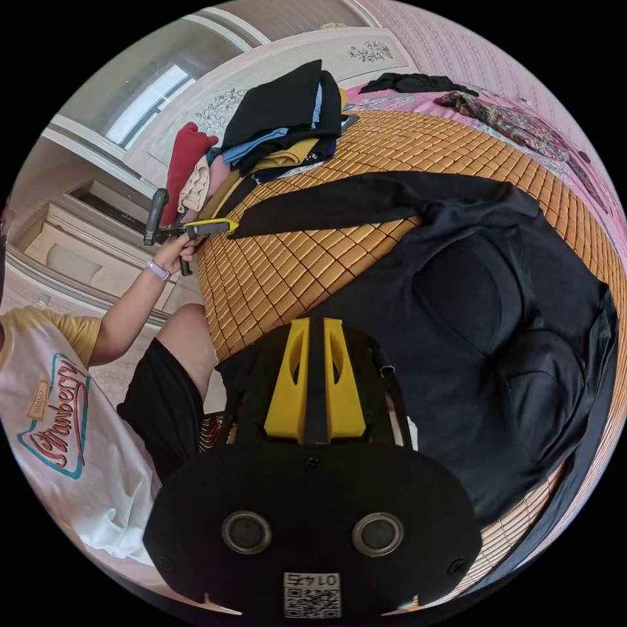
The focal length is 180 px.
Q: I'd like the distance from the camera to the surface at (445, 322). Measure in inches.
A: About 5.9 inches
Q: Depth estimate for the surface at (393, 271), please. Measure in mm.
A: About 186 millimeters
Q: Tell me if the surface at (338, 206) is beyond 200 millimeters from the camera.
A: Yes
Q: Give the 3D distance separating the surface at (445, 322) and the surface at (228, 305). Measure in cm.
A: About 33.0 centimeters
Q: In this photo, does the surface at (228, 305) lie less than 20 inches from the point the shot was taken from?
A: Yes
